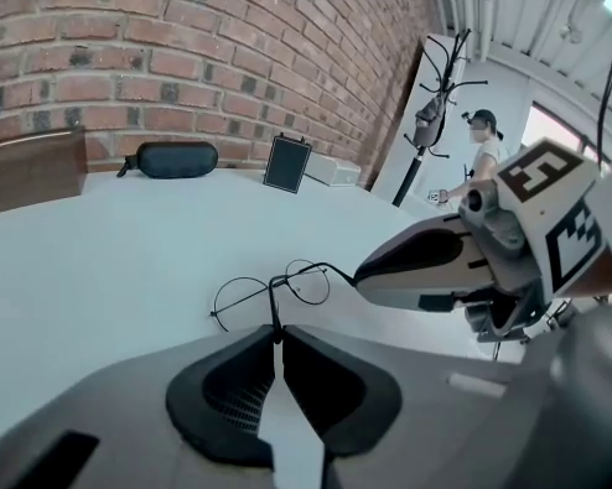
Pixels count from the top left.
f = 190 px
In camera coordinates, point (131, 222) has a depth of 0.173 m.
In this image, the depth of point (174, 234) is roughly 0.190 m.
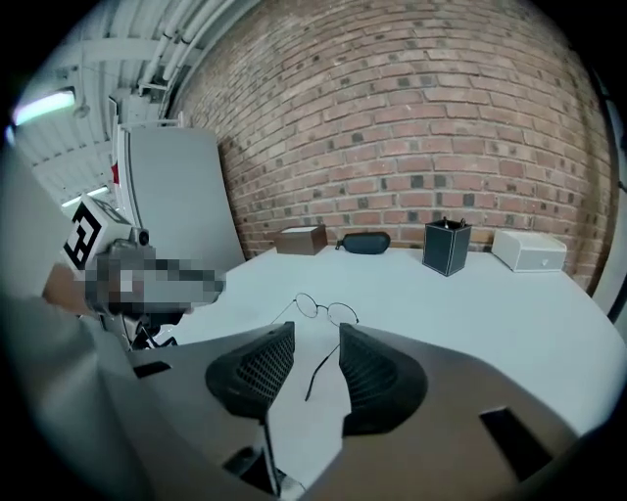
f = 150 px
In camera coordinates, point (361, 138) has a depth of 0.431 m.
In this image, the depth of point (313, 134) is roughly 0.495 m.
